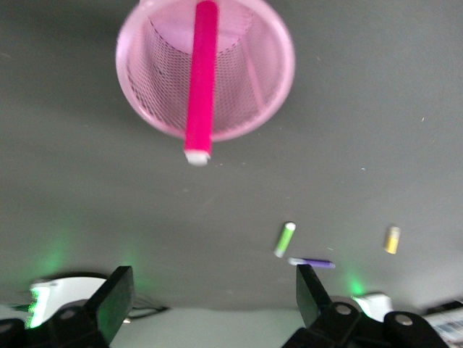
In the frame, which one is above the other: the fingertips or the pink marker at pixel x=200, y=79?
In the frame, the pink marker at pixel x=200, y=79 is above the fingertips.

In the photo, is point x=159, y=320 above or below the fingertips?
In the photo, point x=159, y=320 is below the fingertips.

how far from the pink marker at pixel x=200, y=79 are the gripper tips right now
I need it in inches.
Right now, the pink marker at pixel x=200, y=79 is 4.6 inches from the gripper tips.

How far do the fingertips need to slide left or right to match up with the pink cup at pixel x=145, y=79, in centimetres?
Taken left-right from the claw, the pink cup at pixel x=145, y=79 is located 4.3 centimetres to the left.

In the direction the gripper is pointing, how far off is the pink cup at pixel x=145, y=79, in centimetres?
Depth-wise, along the approach, the pink cup at pixel x=145, y=79 lies in front of the fingers by 1.5 centimetres.

